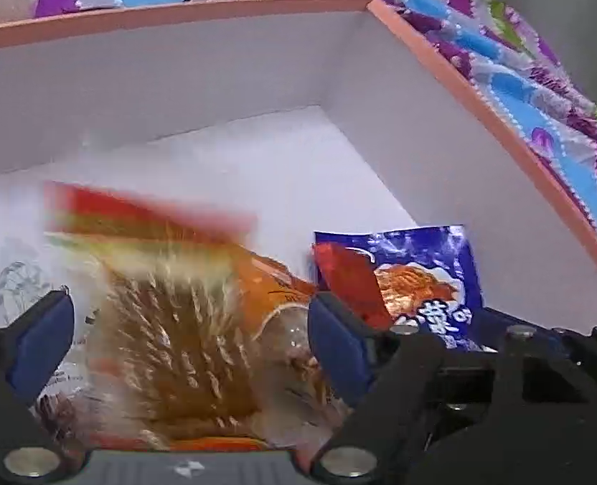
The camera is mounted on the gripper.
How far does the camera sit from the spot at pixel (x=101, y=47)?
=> 10.4 in
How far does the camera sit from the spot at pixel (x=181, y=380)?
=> 8.6 in
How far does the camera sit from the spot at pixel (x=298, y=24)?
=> 13.9 in
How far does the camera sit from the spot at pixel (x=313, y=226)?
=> 15.1 in
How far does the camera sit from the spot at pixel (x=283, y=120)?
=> 16.9 in
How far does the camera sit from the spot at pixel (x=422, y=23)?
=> 23.0 in
